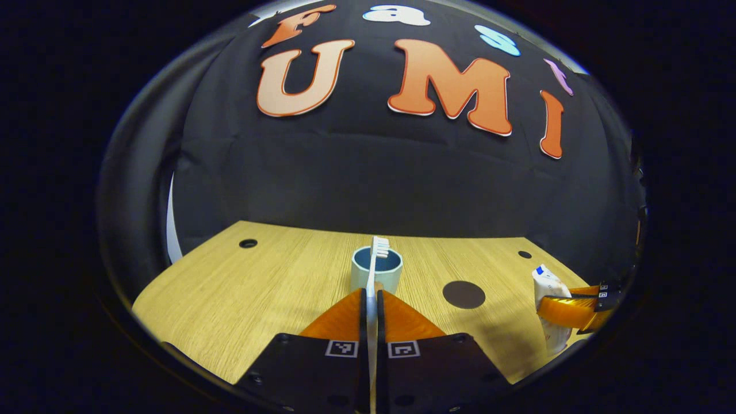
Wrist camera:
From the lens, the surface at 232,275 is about 30.0 cm away.
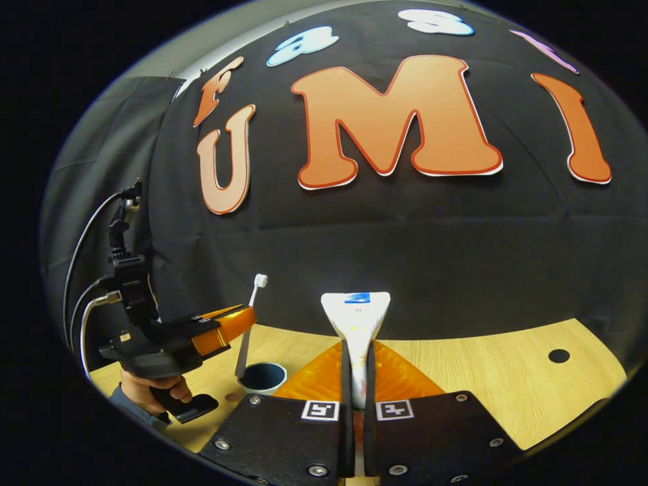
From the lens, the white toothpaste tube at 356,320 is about 13.8 cm away.
